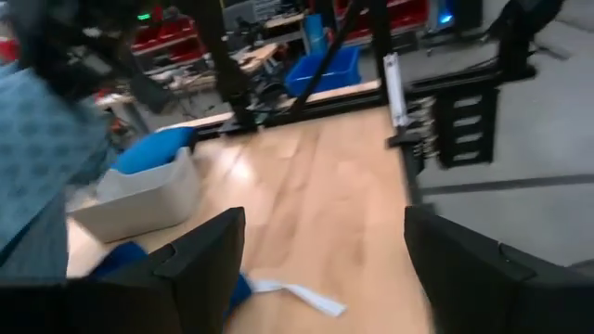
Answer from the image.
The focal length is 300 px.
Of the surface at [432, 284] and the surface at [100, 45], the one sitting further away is the surface at [100, 45].
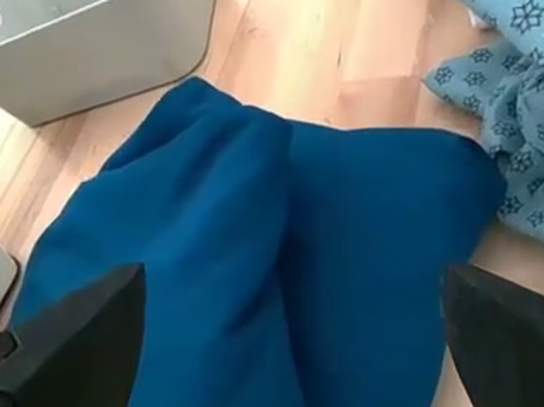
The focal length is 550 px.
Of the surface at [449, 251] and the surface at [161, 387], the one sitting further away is the surface at [449, 251].
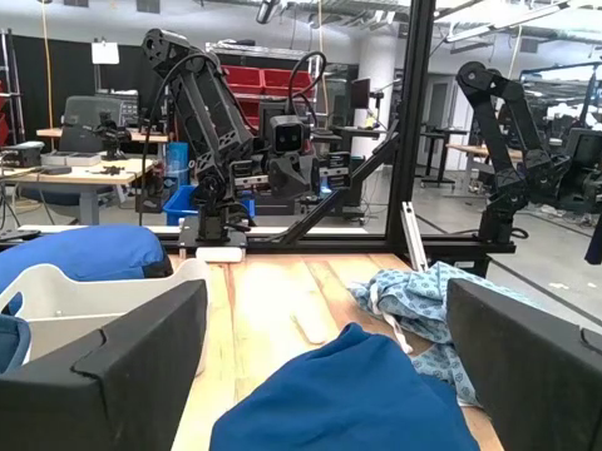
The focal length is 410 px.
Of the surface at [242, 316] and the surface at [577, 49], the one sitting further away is the surface at [577, 49].
